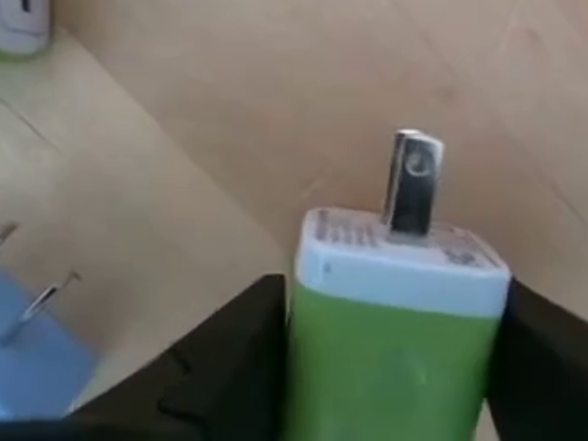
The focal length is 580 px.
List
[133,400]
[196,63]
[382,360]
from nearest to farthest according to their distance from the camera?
[133,400] → [382,360] → [196,63]

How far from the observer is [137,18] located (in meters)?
0.11

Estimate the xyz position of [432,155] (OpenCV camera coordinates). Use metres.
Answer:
(0.022, -0.010, 0.090)

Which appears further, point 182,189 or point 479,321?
point 182,189

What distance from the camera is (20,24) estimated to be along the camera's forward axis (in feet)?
0.32

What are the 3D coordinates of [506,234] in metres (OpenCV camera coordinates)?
(0.042, 0.003, 0.112)

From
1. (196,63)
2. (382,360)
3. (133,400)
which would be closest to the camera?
(133,400)

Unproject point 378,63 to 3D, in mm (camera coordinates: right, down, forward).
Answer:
(16, -29, 106)

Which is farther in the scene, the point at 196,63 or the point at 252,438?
the point at 196,63

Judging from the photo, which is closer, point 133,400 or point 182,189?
point 133,400

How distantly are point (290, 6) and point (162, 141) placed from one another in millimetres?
34

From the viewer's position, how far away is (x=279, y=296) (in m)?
0.10

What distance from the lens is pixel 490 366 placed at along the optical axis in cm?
8.9

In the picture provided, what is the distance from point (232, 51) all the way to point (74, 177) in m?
0.04

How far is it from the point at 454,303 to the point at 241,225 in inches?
1.86

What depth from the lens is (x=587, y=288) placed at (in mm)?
113

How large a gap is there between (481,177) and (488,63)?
21mm

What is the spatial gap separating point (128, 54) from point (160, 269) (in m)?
0.04

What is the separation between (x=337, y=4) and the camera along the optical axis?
0.342 ft

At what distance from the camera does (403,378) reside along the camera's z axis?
0.08 m

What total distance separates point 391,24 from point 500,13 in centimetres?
2.0

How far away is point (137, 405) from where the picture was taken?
0.204 ft

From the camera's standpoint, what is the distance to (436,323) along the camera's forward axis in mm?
83
